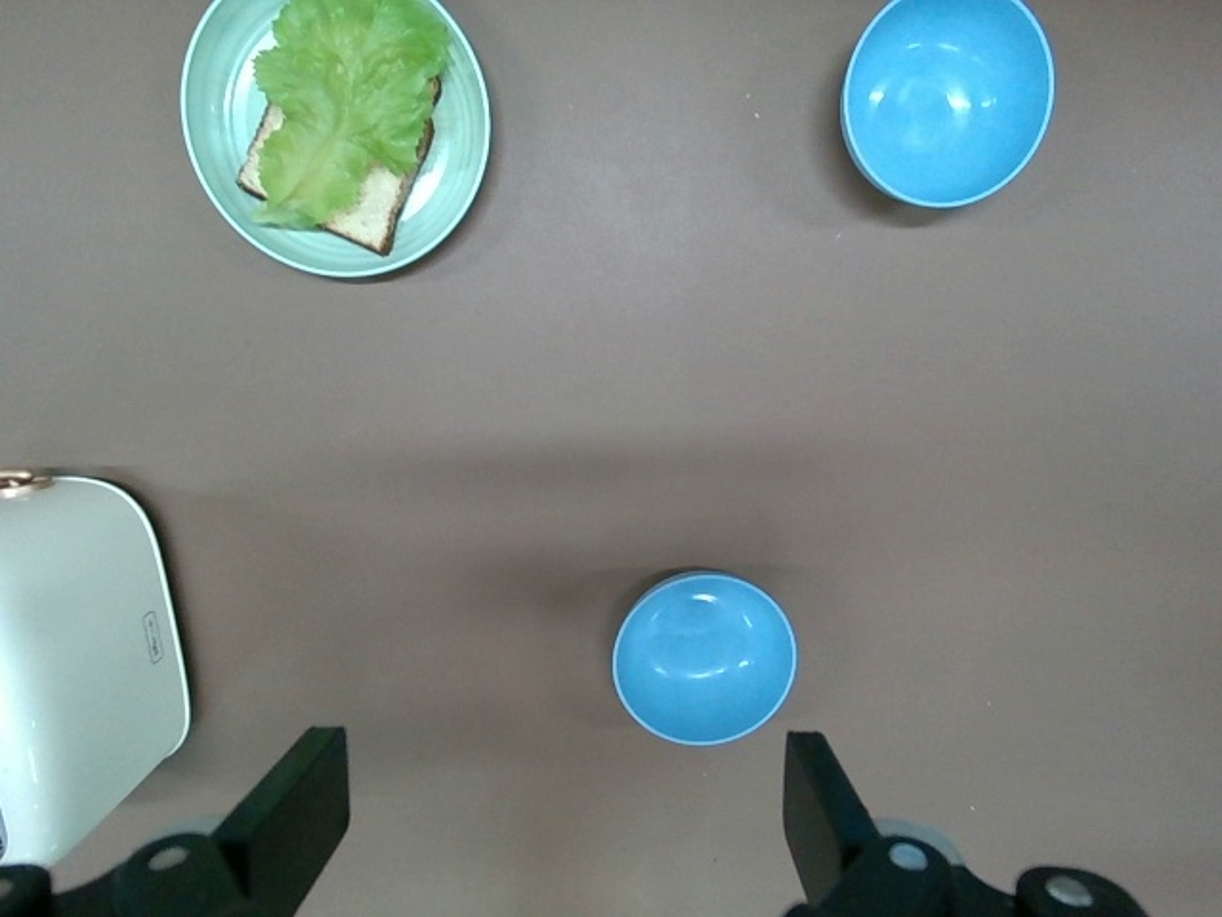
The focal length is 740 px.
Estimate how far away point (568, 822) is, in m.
0.617
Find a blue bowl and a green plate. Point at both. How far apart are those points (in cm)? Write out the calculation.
Blue bowl: pixel (948, 85), depth ≈ 49.8 cm
Green plate: pixel (222, 100), depth ≈ 48.2 cm
Difference across the image ≈ 48.4 cm
Depth difference = 49.8 - 48.2 = 1.6 cm
Straight-line distance = √(difference across the image² + depth difference²) = √(48.4² + 1.6²) = 48.4 cm
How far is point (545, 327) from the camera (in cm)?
53.3
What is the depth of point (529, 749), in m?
0.602
